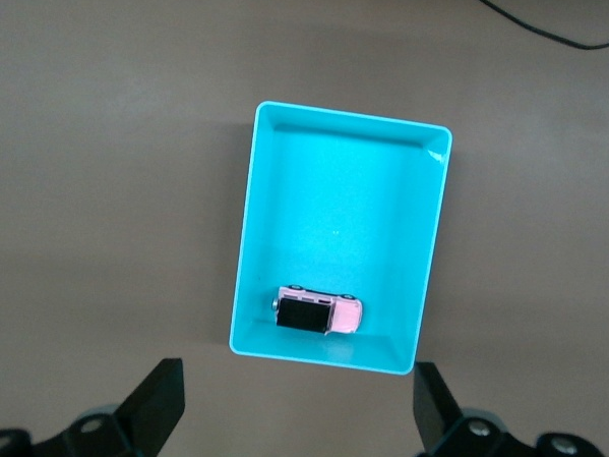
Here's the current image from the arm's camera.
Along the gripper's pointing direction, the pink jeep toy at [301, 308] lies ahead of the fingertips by 0.376 m.
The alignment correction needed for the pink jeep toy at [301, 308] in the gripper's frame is 0.022 m to the left and 0.099 m down.
